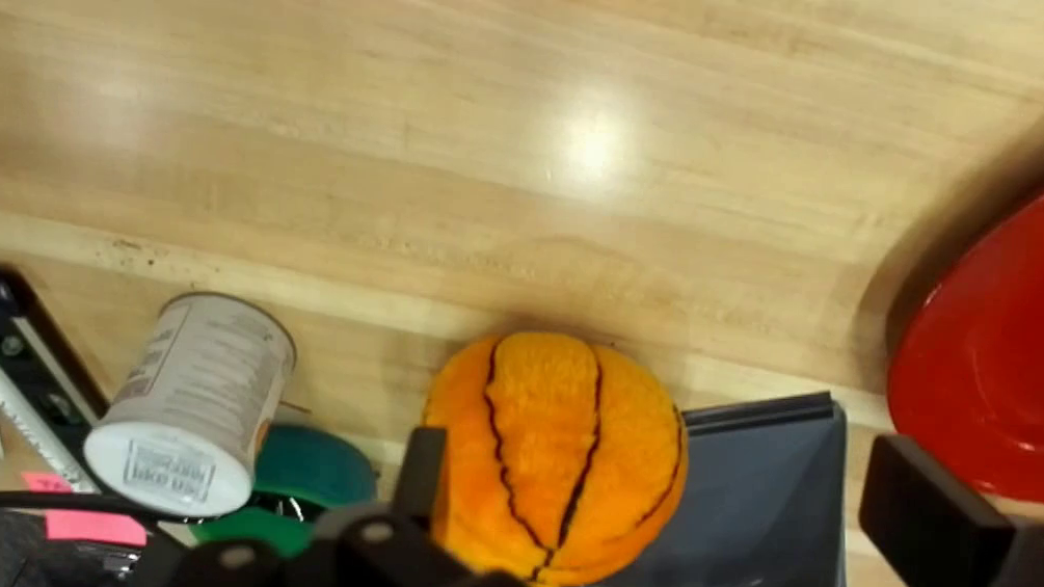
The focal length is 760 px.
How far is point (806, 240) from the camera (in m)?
0.34
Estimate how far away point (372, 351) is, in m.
0.42
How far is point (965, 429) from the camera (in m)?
0.39
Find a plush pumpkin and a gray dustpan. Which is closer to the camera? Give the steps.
Plush pumpkin: at (558, 417), depth ≈ 33.7 cm
Gray dustpan: at (739, 569), depth ≈ 54.4 cm
Comparison: 33.7 < 54.4
Closer: plush pumpkin
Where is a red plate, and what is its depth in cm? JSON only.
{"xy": [1034, 388], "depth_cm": 38.1}
